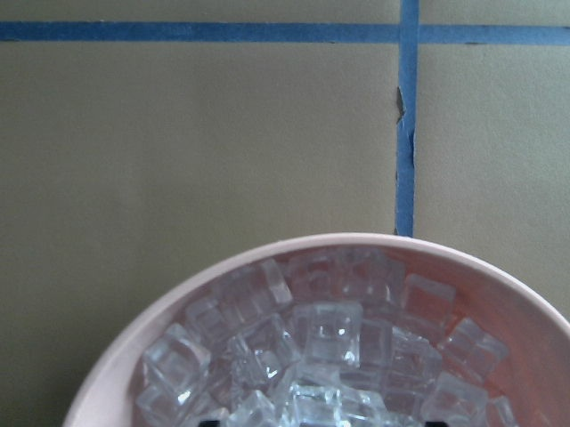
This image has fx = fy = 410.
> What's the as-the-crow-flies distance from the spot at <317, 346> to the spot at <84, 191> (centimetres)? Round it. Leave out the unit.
15
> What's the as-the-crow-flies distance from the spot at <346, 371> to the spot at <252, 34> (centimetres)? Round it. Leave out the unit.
17
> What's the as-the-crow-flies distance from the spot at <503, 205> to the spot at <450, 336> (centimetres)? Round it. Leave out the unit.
9
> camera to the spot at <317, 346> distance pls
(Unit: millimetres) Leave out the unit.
162
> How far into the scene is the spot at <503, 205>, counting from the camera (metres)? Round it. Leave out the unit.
0.23
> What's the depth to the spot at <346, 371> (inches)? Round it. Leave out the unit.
6
